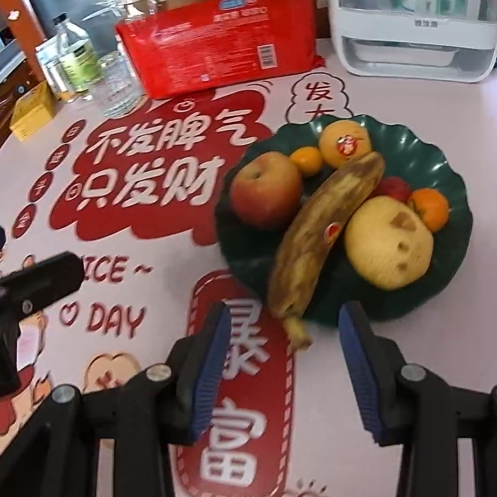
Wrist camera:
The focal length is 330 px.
<question>If a strip of tape covers one side edge of the picture far enough to hide the stickered orange fruit seen at (344,145) but not the red-yellow apple, which edge is it on: right or left?</question>
<answer>Right.</answer>
<question>Scanning the photo from the right edge inward, does the pale bruised pear show up later than the red-yellow apple?</question>
<answer>No.</answer>
<question>A hand reaching in from which edge of the photo is more likely to knock the pale bruised pear, right or left?</question>
<answer>Right.</answer>
<question>Would the spotted banana get closer to the centre if the camera's view shifted right?</question>
<answer>Yes.</answer>
<question>Suppose the image is rotated 180 degrees. Which of the pale bruised pear or the stickered orange fruit seen at (344,145) would end up nearer the bottom edge?</question>
<answer>The stickered orange fruit.</answer>
